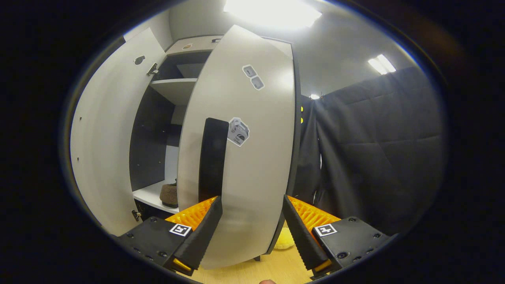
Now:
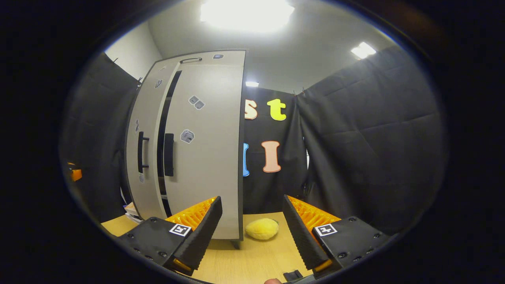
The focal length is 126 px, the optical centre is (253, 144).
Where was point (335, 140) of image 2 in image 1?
[354, 150]
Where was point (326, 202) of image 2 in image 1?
[337, 209]
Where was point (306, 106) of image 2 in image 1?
[324, 112]
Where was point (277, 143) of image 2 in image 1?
hidden
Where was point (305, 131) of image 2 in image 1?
[321, 138]
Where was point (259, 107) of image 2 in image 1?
hidden
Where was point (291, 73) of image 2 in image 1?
[310, 76]
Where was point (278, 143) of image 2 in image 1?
hidden
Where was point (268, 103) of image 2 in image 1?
hidden
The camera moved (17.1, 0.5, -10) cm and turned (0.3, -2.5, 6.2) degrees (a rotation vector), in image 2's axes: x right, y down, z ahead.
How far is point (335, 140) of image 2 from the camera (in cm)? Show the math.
Same point in image 1: (354, 150)
Lens distortion: too large to triangulate
Depth by eye ≈ 75.3 cm
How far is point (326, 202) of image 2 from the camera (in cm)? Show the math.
Same point in image 1: (337, 209)
Lens distortion: too large to triangulate
Depth by eye ≈ 74.0 cm
